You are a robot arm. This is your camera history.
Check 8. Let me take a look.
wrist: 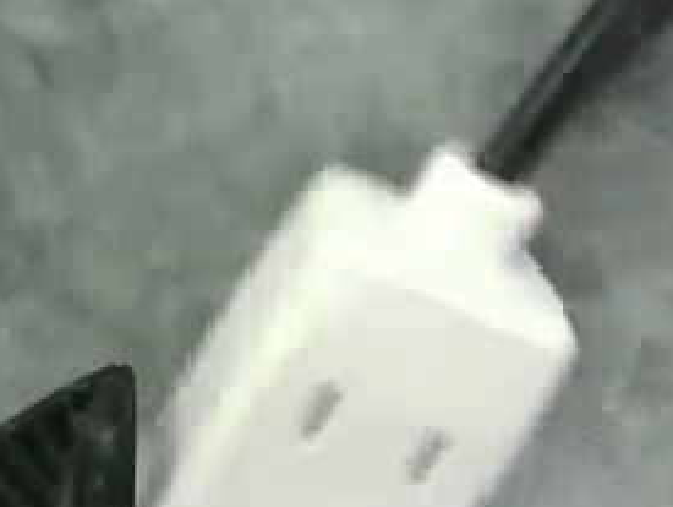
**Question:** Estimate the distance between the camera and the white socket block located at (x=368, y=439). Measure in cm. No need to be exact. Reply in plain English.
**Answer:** The white socket block located at (x=368, y=439) is at a depth of 11 cm.

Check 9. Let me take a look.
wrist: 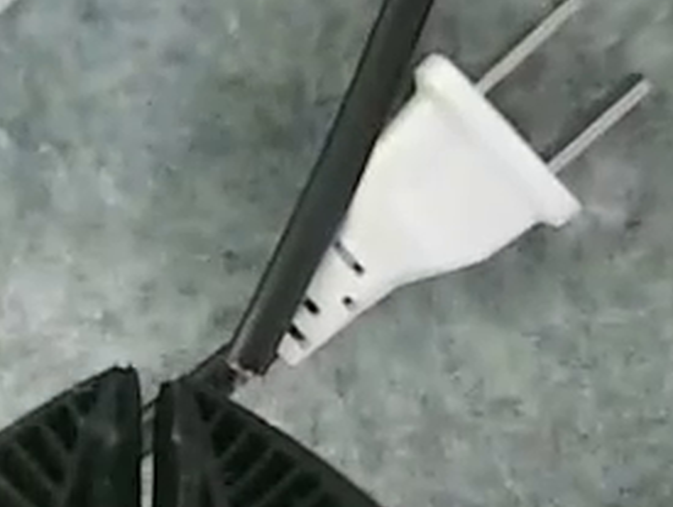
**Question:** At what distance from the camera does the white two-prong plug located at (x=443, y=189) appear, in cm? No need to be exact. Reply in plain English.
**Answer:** The image puts the white two-prong plug located at (x=443, y=189) at a depth of 13 cm.

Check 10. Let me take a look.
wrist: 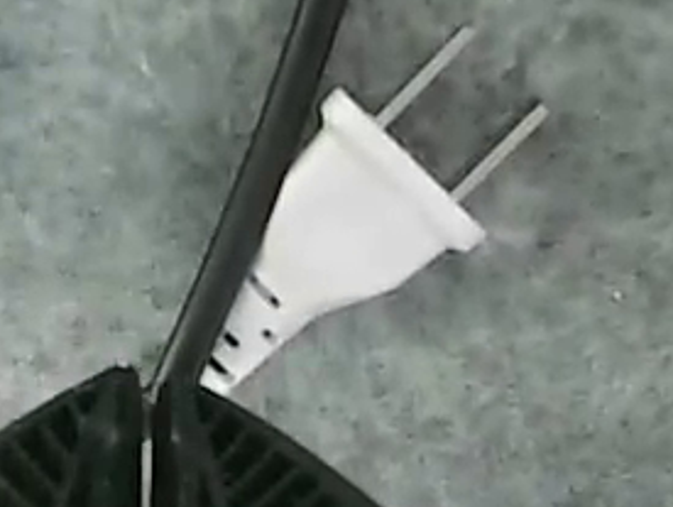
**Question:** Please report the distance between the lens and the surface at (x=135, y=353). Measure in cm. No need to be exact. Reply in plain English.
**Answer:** Measured from the camera, the surface at (x=135, y=353) is 14 cm away.

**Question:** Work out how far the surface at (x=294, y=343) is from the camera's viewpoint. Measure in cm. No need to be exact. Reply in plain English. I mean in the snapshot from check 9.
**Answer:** The depth of the surface at (x=294, y=343) is 14 cm.

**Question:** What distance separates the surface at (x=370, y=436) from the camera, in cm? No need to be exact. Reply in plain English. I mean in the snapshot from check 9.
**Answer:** The camera sees the surface at (x=370, y=436) at a depth of 15 cm.

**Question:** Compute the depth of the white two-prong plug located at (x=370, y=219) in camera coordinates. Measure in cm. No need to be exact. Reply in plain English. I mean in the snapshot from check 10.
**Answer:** Along the camera's viewing axis, the white two-prong plug located at (x=370, y=219) is 13 cm out.

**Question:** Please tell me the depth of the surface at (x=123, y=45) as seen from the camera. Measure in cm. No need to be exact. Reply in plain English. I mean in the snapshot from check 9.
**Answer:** The range from the camera to the surface at (x=123, y=45) is 13 cm.

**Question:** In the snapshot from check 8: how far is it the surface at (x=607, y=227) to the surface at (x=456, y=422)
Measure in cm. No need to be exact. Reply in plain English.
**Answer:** The distance of the surface at (x=607, y=227) from the surface at (x=456, y=422) is about 3 cm.

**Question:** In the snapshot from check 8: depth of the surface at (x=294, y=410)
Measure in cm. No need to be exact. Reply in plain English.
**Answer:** The camera sees the surface at (x=294, y=410) at a depth of 11 cm.

